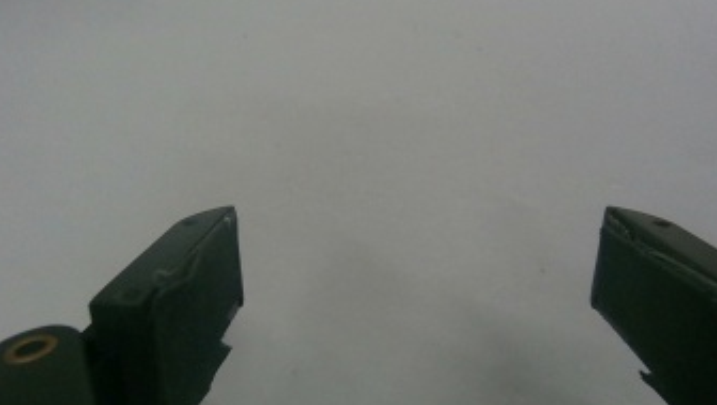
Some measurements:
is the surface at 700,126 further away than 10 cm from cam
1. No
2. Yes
2.
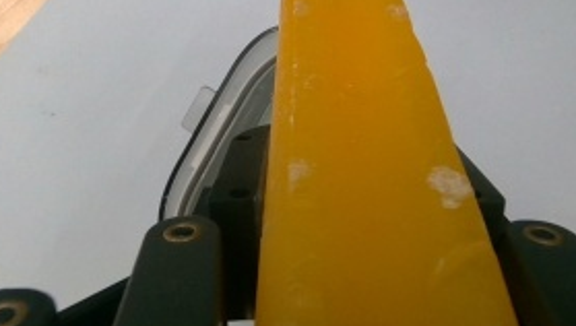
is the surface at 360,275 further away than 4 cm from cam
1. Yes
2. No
1.
